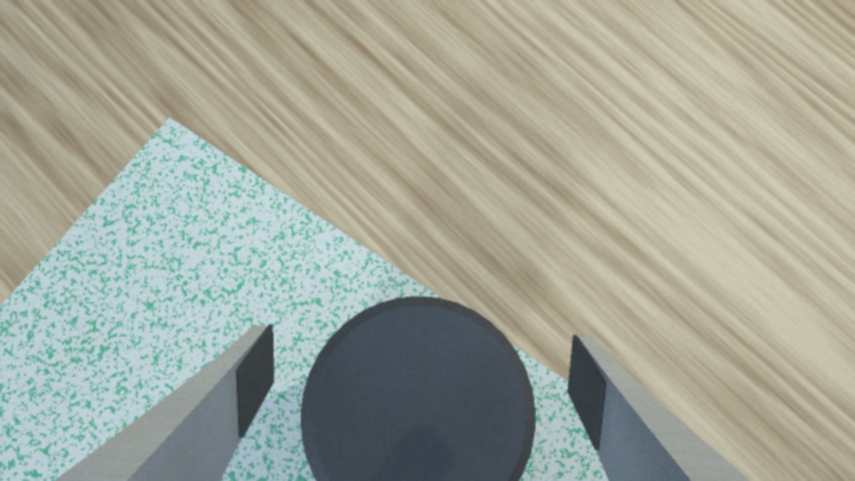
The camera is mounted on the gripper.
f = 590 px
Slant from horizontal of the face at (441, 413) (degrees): 0 degrees
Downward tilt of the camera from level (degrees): 74 degrees
